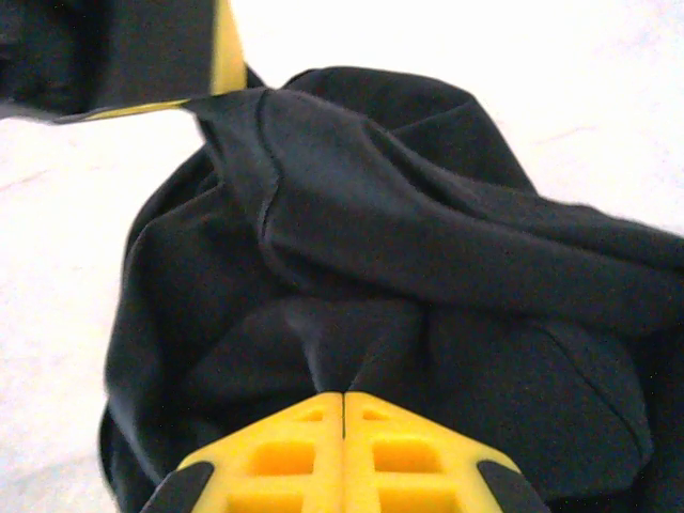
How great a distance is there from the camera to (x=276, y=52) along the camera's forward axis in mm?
347

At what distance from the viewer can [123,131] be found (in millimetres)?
363

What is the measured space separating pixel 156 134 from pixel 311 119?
0.270 metres

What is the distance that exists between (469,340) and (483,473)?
8.7 cm

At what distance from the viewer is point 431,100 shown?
0.255 meters

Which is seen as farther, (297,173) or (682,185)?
(682,185)

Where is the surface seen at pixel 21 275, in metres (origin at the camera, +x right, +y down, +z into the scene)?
(-0.260, 0.014, 0.343)

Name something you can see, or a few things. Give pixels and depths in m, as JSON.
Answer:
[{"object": "black fabric", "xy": [428, 268], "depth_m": 0.137}]

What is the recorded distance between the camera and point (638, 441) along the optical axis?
4.95 inches

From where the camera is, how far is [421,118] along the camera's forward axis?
253 millimetres

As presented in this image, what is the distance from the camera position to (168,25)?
0.122m

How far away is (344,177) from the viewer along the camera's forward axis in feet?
0.436

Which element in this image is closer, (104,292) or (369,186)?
(369,186)

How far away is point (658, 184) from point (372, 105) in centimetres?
17.6

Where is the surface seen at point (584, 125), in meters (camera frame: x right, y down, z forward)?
(0.157, -0.084, 0.264)

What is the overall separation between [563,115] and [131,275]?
10.60 inches

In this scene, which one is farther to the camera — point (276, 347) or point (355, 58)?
point (355, 58)

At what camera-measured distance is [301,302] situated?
156 mm
